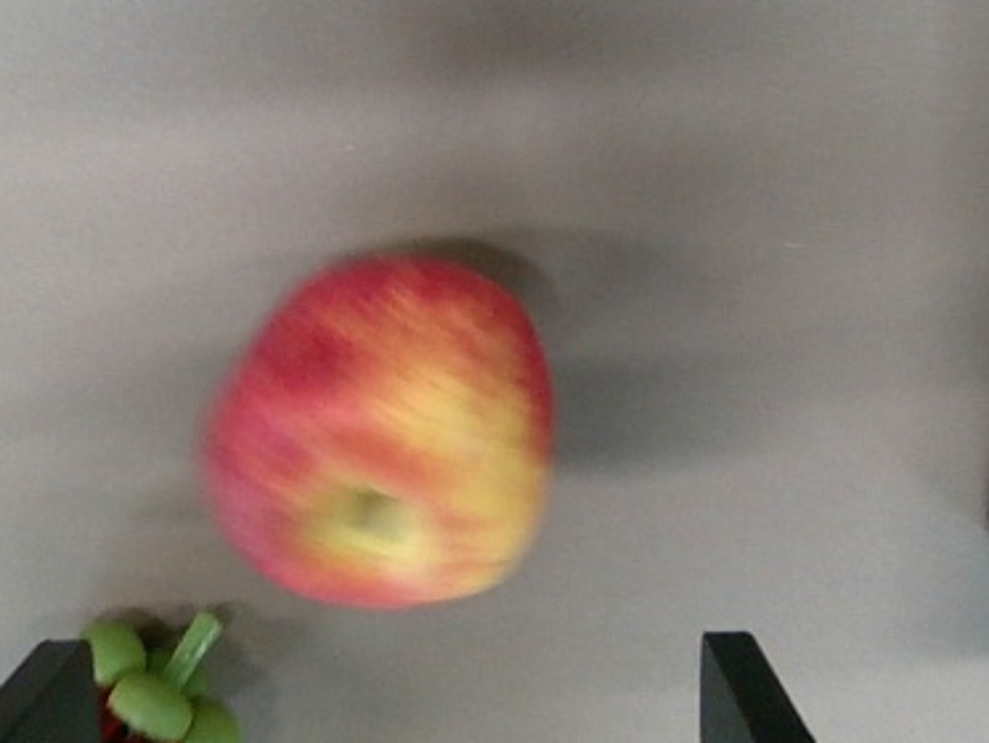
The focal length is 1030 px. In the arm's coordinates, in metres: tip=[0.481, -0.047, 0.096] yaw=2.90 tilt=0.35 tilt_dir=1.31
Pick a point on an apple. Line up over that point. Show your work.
Apple: pixel (380, 431)
Where the gripper would land: (416, 520)
Gap right in the picture ~ -0.006 m
Gap up in the picture ~ 0.018 m
Picture right, in the arm's axes = (cos(yaw), sin(yaw)) = (cos(2.90), sin(2.90)) = (-0.971, 0.239)
Picture up, in the arm's axes = (-sin(yaw), cos(yaw)) = (-0.239, -0.971)
Move = gap right * picture right + gap up * picture up = -0.006 * (-0.971, 0.239) + 0.018 * (-0.239, -0.971) = (0.002, -0.019) m
Goal = tip + move = (0.481, -0.047) + (0.002, -0.019) = (0.483, -0.066) m
Length of the move = sqrt(0.002**2 + (-0.019)**2) = 0.019 m
Lined up before moving (within 0.02 m)? 0.019 < 0.02, so yes
